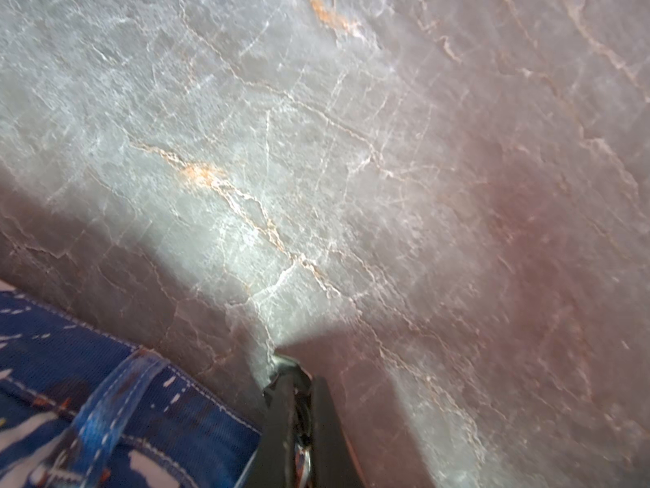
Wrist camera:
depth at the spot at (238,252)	132 mm
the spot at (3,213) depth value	117 mm
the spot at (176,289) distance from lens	128 mm
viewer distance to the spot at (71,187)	121 mm
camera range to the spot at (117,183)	124 mm
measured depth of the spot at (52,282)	120 mm
